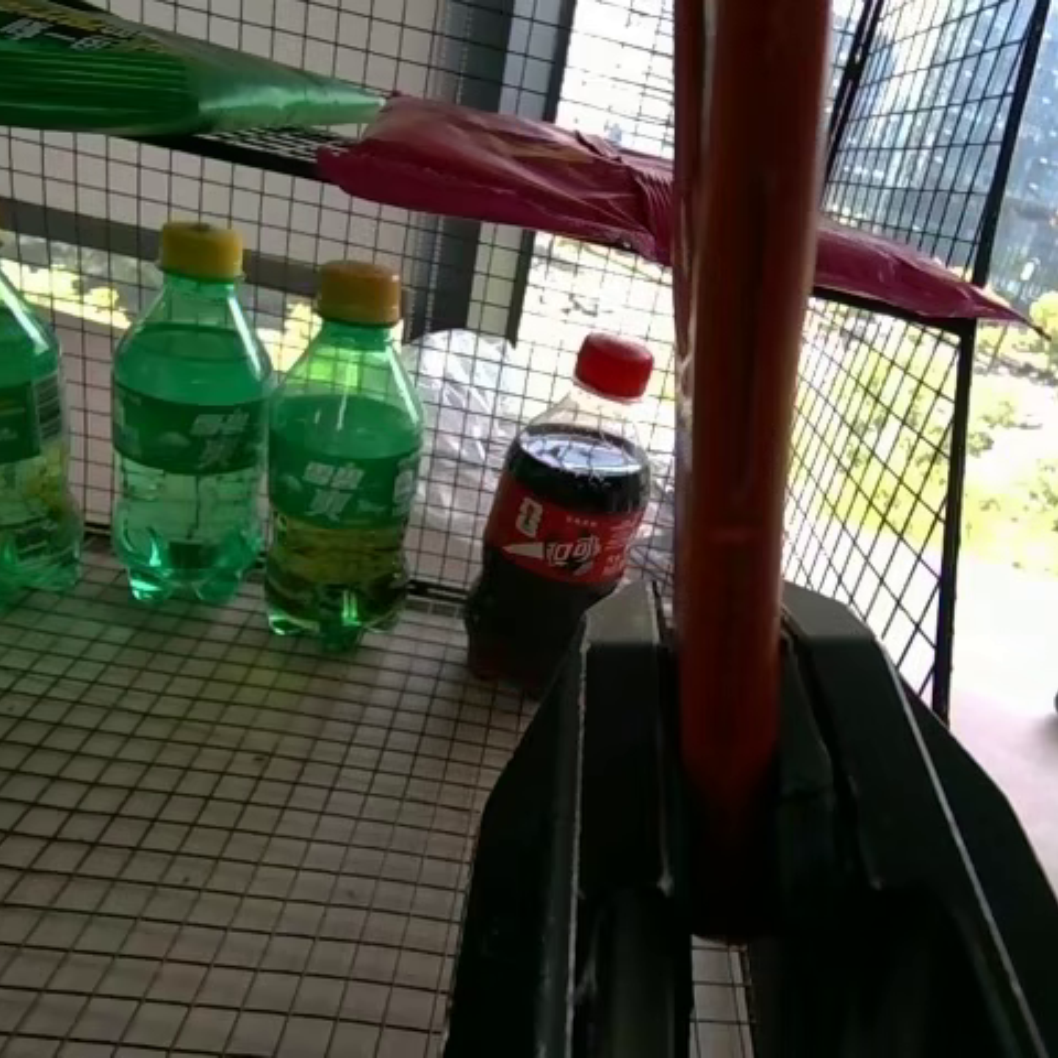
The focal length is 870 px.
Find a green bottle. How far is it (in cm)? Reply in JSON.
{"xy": [344, 413], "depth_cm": 32.7}
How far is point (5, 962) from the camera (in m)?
0.228
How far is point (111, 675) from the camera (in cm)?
33.4
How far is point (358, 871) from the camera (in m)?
0.277
